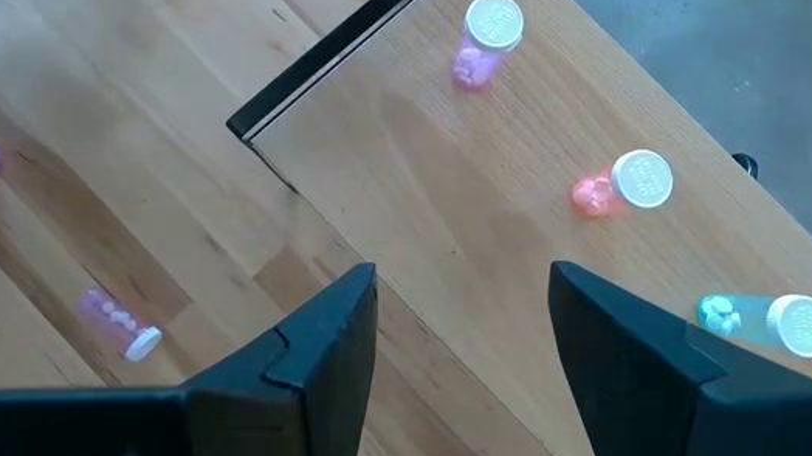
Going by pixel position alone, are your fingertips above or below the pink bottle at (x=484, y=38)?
below
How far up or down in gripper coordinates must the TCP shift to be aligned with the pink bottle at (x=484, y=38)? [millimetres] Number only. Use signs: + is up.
43
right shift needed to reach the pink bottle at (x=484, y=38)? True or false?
true
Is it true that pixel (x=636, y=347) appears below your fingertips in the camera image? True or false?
true
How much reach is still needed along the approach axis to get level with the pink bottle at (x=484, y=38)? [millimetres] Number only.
143
